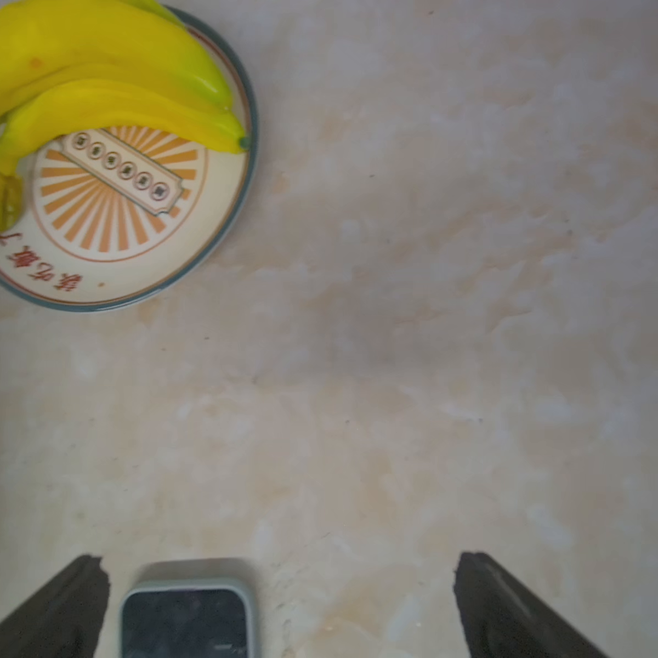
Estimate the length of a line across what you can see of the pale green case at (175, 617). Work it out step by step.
Real span ≈ 7.5 cm
Endpoints: (120, 617), (258, 617)
Span in pixels = 258 − 120 = 138 px
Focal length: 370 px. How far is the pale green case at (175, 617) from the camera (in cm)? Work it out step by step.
Depth = focal length × real span ÷ span in pixels = 370 × 7.5 ÷ 138 = 20.1 cm
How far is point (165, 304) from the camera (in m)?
0.234
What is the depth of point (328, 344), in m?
0.217
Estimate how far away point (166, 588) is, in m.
0.199
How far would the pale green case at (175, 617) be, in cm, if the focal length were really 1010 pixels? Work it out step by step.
Depth = focal length × real span ÷ span in pixels = 1010 × 7.5 ÷ 138 = 54.9 cm
